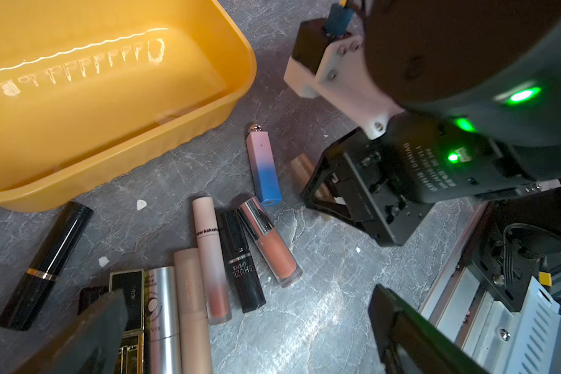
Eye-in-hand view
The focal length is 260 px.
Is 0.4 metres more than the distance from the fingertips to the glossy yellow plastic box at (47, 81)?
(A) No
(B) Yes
B
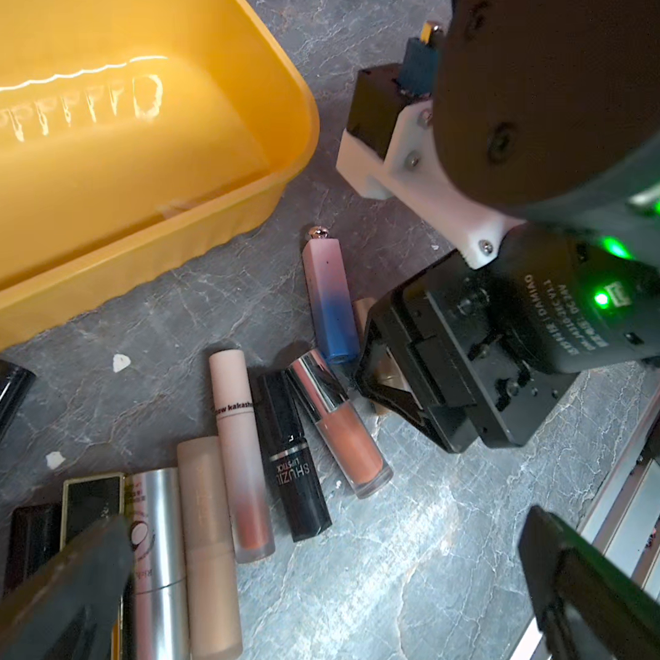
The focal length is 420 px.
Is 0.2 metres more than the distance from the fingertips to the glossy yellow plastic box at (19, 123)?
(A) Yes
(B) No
B
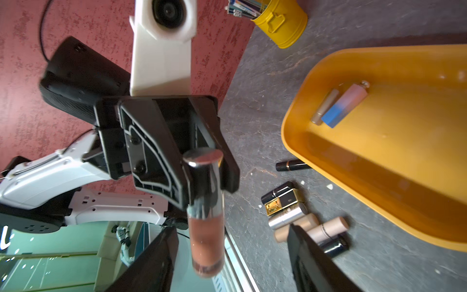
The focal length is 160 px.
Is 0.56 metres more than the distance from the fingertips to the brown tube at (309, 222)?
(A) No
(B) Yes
B
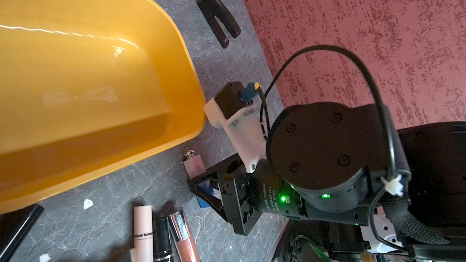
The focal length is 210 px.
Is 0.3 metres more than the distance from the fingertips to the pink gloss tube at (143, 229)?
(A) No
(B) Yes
B
